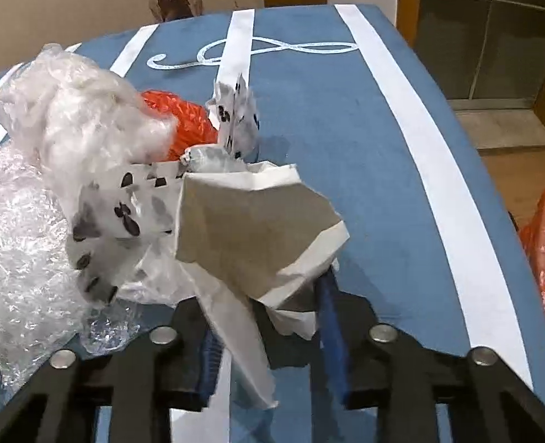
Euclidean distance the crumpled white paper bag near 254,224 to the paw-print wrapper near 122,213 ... 0.05 meters
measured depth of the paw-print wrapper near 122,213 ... 0.11 meters
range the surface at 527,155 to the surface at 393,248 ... 1.48 meters
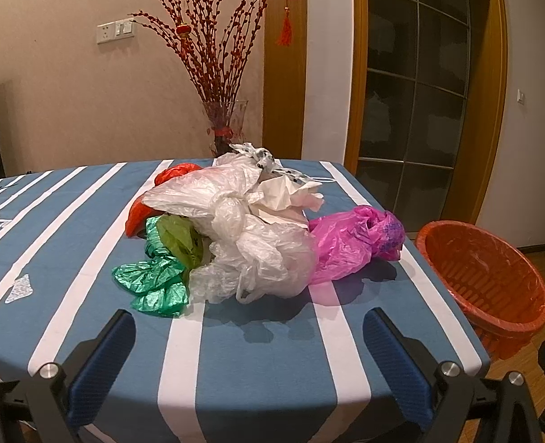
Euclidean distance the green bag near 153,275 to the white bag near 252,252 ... 0.11 meters
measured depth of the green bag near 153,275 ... 0.26 meters
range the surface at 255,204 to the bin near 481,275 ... 0.50 meters
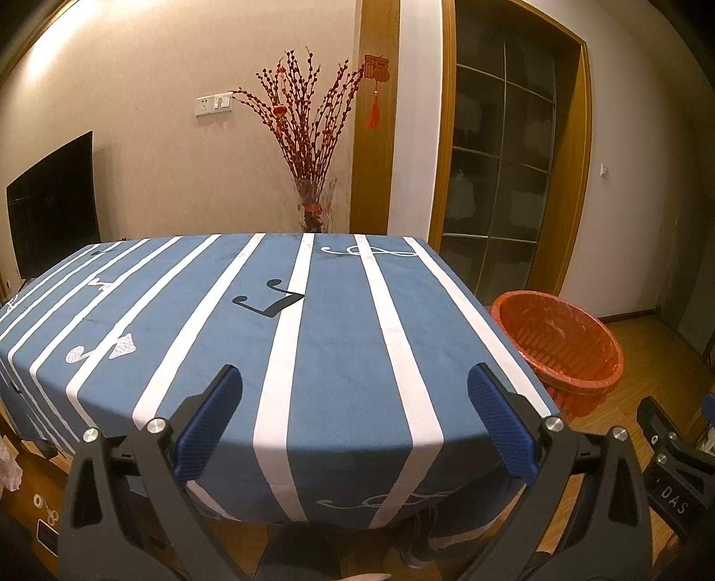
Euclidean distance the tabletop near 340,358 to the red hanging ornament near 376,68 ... 0.58 meters
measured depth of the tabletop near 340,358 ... 0.30 meters
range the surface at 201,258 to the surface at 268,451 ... 0.48 meters
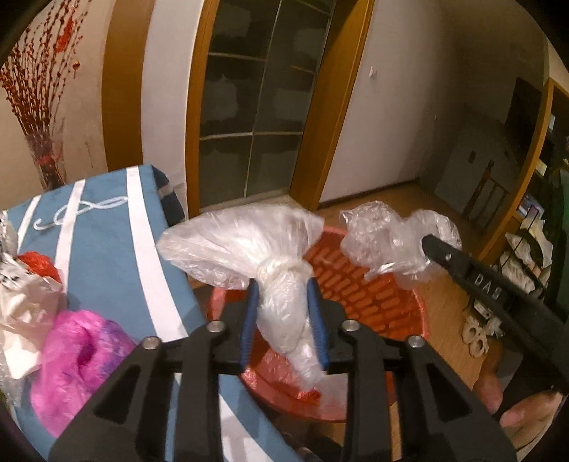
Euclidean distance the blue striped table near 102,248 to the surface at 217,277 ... 0.21 meters
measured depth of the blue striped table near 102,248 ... 0.21 meters
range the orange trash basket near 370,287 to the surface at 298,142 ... 1.53 meters
